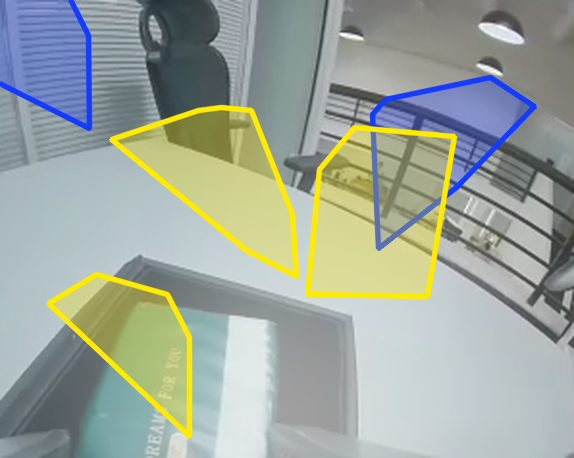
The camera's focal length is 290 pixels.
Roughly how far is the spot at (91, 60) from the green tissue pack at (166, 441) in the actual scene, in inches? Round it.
44 inches
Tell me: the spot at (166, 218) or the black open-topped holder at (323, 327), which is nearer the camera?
the black open-topped holder at (323, 327)
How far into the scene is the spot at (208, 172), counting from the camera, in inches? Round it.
23 inches
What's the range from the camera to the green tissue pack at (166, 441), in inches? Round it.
3 inches
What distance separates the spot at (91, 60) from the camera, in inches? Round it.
30 inches
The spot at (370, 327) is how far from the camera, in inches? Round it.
12 inches
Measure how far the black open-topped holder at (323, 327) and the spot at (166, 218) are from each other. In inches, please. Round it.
12 inches
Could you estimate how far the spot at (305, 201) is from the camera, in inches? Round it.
22 inches
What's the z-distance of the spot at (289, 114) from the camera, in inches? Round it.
91 inches
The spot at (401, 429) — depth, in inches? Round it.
8 inches
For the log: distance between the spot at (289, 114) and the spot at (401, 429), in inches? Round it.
92 inches
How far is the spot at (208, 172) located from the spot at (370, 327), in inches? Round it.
17 inches
